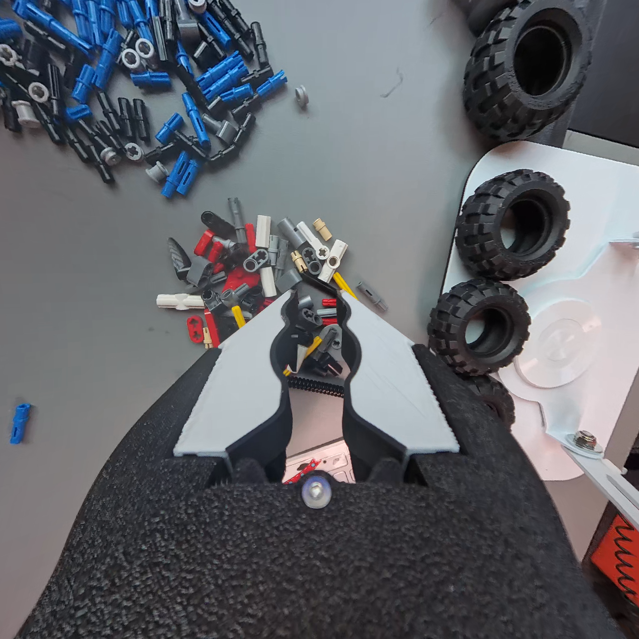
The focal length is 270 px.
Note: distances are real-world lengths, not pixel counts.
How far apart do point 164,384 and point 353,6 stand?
221 millimetres

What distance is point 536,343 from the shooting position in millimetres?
172

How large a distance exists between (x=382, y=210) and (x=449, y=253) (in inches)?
1.95

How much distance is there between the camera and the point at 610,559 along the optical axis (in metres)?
1.247

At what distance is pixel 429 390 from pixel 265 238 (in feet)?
0.357

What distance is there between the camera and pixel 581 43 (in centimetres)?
12.2

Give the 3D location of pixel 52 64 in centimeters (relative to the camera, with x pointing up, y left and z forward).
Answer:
(11.1, 11.6, 11.6)

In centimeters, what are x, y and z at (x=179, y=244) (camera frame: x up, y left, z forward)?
(4.0, 7.5, 14.3)

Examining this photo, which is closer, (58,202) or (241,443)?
(241,443)

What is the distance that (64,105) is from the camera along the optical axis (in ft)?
0.389

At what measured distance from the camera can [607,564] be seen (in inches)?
49.24

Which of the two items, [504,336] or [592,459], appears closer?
[504,336]

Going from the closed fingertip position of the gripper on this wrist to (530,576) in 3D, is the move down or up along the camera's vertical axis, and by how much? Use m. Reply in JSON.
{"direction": "down", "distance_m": 0.054}

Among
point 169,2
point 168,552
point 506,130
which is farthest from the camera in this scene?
point 506,130

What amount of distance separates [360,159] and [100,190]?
13.3 cm

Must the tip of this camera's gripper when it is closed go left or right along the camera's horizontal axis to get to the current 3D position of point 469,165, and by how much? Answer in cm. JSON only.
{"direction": "right", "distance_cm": 8.6}

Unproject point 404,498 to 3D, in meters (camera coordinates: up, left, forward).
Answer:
(-0.034, -0.016, 0.051)

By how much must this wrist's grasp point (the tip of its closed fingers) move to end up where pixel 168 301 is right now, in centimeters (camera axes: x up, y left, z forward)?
(-0.5, 8.0, -1.0)

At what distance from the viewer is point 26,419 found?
0.150 metres

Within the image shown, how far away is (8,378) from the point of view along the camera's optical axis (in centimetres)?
14.7

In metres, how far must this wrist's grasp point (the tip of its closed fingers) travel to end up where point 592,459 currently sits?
0.209

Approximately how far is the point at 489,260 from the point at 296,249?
4.02 inches

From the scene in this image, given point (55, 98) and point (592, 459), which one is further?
point (592, 459)

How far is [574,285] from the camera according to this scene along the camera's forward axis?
0.559 feet

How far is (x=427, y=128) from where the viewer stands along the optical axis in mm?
146

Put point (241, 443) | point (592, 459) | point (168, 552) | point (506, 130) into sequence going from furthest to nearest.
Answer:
point (592, 459) → point (506, 130) → point (241, 443) → point (168, 552)
